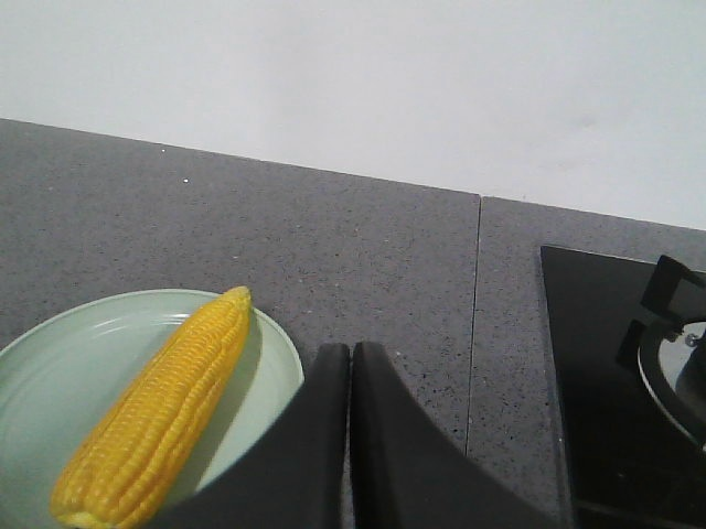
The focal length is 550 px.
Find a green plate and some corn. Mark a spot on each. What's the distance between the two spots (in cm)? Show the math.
Green plate: at (67, 368), depth: about 36.3 cm
Corn: at (118, 476), depth: about 25.9 cm
Difference in the image plane: about 8.2 cm
Depth difference = 36.3 - 25.9 = 10.4 cm
Distance = sqrt(difference in the image plane^2 + depth difference^2) = sqrt(8.2^2 + 10.4^2) = 13.2 cm
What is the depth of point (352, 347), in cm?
40.8
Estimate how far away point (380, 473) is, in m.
0.071
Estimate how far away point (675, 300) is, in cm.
43.9
